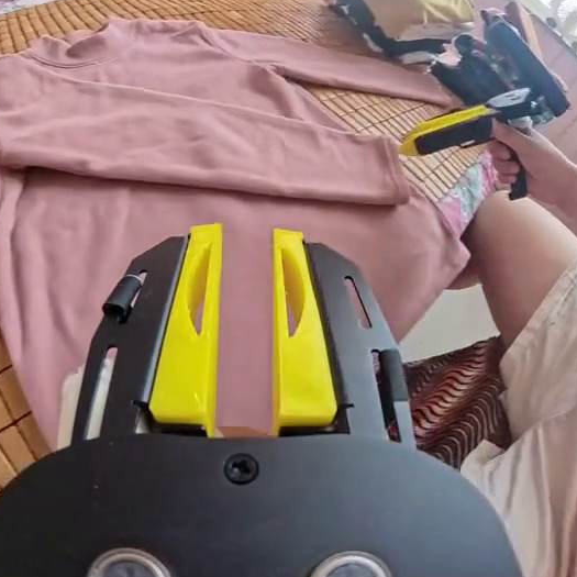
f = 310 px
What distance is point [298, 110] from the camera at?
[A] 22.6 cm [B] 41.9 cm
B

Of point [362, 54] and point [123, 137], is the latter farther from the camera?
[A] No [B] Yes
A

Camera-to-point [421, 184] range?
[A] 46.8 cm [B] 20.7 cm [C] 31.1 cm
A

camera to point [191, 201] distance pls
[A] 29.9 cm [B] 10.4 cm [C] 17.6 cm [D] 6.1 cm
A

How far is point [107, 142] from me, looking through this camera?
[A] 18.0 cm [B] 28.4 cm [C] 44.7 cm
B

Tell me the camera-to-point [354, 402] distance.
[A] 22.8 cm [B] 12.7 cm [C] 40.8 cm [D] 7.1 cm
D

